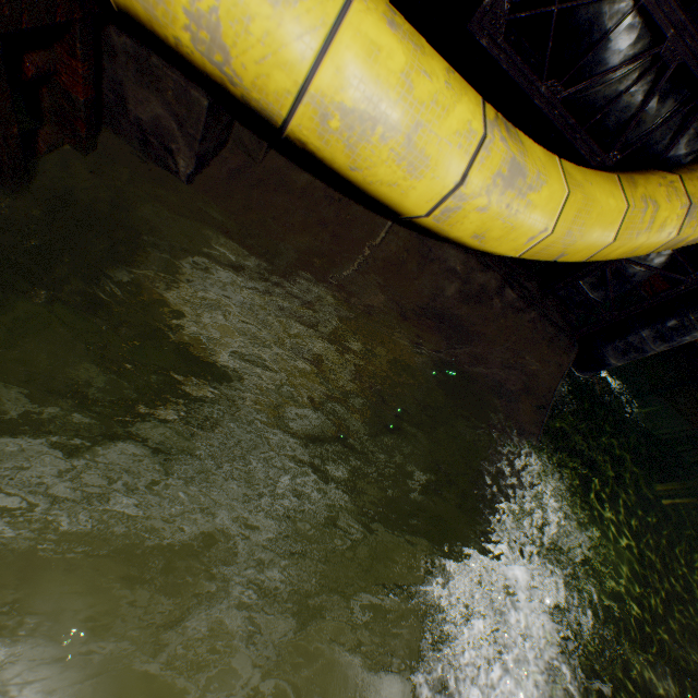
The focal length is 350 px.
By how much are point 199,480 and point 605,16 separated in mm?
3246

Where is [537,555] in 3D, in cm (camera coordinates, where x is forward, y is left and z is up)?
(895, -483, -530)

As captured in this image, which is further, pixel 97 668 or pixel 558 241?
pixel 558 241

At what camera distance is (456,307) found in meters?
1.97

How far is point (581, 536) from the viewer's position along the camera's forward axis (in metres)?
10.5

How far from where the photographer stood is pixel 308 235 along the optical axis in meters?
1.69

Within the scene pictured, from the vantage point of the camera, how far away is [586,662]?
8.07 m

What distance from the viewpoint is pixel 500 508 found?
1.77m

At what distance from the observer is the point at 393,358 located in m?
1.75

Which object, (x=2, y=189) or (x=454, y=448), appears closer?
(x=2, y=189)

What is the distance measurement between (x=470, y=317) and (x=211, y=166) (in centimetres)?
152

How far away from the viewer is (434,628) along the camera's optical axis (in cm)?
626

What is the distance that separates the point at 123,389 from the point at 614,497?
15735 millimetres

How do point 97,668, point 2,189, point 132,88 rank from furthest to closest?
point 132,88 > point 2,189 > point 97,668

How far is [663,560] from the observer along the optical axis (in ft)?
40.7

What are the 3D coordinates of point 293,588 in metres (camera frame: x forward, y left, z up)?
(1.34, 0.21, -0.92)

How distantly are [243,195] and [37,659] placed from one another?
5.51 feet

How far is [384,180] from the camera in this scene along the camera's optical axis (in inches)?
41.9

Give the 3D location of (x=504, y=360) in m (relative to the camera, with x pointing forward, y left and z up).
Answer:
(2.06, -0.92, -0.07)

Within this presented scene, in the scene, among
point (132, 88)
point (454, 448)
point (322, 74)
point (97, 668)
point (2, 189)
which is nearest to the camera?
point (322, 74)

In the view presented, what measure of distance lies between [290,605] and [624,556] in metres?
14.4

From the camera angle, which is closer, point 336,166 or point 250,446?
point 336,166

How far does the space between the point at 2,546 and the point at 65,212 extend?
107 centimetres
